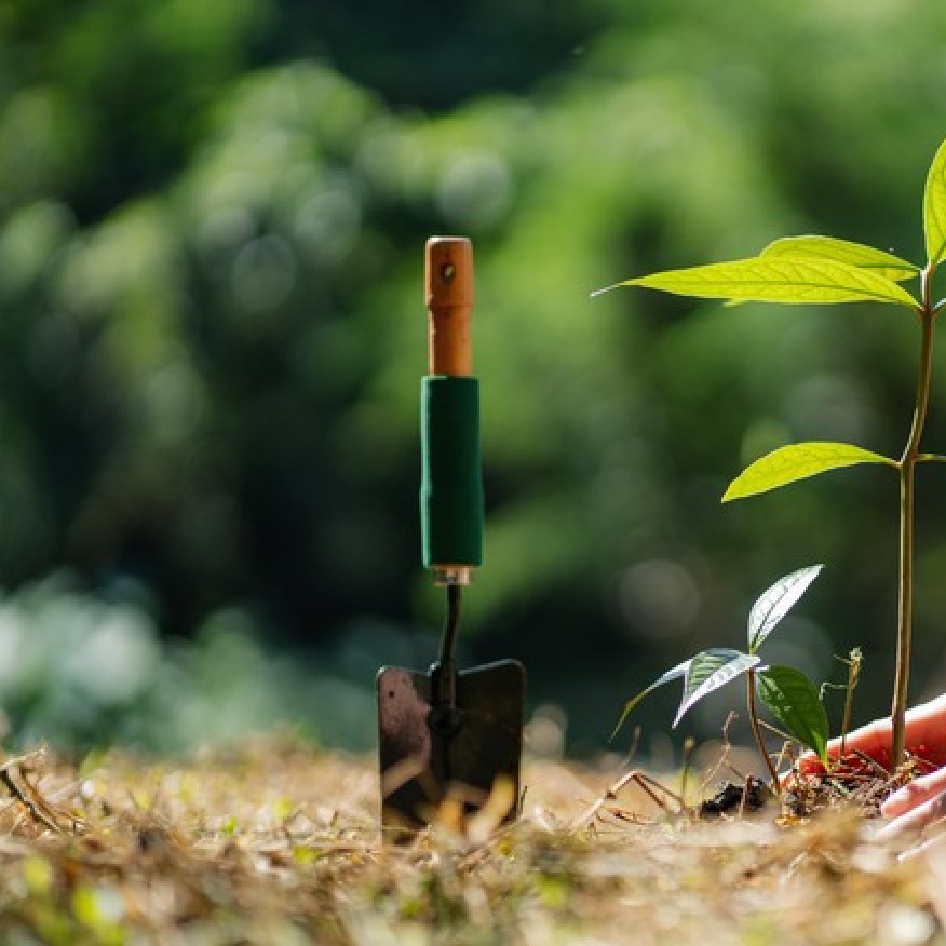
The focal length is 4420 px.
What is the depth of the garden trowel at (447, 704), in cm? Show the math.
Edge pixels: (432, 236), (432, 818)
Physical span ≈ 24.2 cm
Apparent span = 818 - 236 = 582 px
Depth = focal length * physical span / apparent span = 4420 * 24.2 / 582 = 183.8 cm
